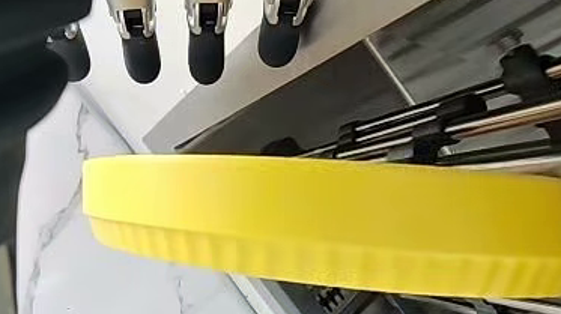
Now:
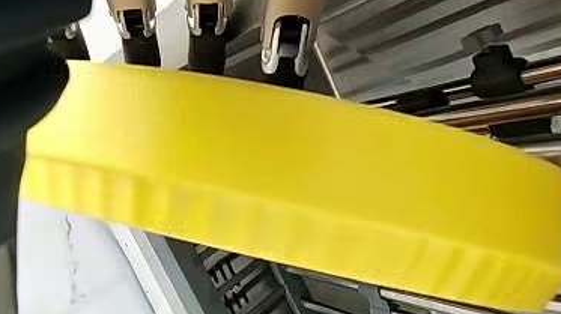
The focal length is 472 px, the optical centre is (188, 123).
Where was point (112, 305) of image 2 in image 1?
[218, 312]
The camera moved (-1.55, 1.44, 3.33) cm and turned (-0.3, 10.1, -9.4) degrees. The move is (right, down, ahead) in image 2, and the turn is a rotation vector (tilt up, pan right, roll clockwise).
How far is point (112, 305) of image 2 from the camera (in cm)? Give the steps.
Match in image 1: (218, 312)
Lens distortion: small
Corrected for the turn = (218, 312) rotated by (0.3, -10.1, 9.4) degrees = (103, 307)
Parallax in x = 103 − 112 = -9 px, too small to triangulate
Estimated depth ≈ 50.5 cm
